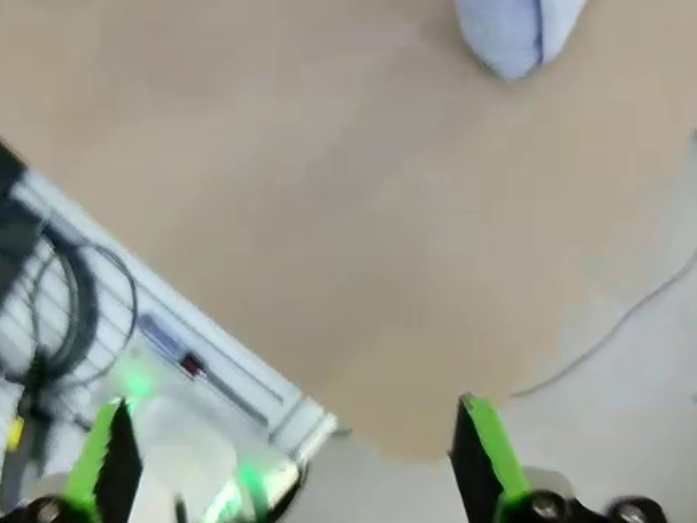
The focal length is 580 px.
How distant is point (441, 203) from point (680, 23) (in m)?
0.276

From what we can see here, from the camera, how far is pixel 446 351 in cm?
46.7

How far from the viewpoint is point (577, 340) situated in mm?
1377

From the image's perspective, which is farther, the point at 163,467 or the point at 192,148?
the point at 163,467

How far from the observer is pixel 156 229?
1.563 feet

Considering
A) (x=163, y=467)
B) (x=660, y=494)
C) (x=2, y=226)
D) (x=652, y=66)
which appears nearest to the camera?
(x=652, y=66)

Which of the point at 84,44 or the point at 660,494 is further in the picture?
the point at 660,494

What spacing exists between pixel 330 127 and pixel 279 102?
1.87 inches

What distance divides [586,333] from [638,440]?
34.6 centimetres

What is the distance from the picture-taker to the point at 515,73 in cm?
42.6

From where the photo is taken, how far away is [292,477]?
0.625 metres

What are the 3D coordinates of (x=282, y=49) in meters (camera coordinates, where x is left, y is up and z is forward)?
(0.053, 0.174, 0.456)

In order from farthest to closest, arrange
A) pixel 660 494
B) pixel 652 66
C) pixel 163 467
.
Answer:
pixel 660 494 → pixel 163 467 → pixel 652 66

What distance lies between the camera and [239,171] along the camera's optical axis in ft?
1.533

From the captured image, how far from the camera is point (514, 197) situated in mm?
453

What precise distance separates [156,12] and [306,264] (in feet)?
0.847

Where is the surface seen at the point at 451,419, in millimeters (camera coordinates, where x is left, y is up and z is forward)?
(-87, -131, 472)

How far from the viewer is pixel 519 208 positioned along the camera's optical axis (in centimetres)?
45.3

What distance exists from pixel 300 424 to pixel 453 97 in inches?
15.11

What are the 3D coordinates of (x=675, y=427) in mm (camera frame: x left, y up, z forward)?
(-890, -452, 1371)

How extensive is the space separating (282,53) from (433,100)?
129 millimetres

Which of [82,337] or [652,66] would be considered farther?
[82,337]

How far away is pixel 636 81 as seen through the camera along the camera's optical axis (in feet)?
1.431
